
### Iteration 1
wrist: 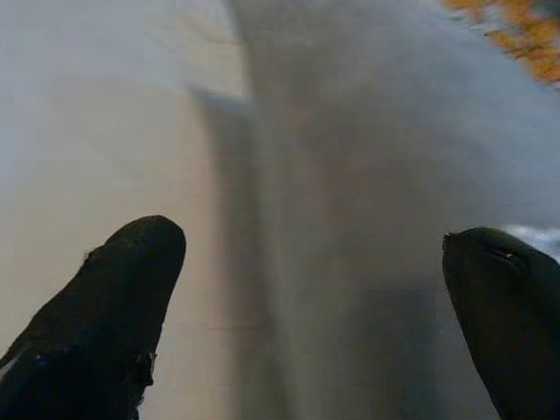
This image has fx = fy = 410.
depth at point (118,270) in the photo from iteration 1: 73 millimeters

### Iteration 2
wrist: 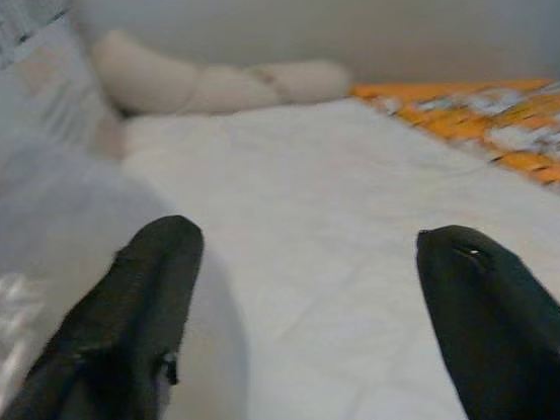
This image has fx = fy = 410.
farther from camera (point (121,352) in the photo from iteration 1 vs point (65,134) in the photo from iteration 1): point (65,134) in the photo from iteration 1
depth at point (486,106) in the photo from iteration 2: 1165 millimeters
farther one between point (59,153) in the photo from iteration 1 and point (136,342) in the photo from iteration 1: point (59,153) in the photo from iteration 1
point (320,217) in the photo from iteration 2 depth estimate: 636 millimeters
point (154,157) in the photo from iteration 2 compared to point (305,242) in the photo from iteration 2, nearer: point (305,242) in the photo from iteration 2
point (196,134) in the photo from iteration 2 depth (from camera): 910 millimeters
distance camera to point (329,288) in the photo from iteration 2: 489 millimeters
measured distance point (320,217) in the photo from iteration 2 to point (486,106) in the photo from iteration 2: 801 millimeters
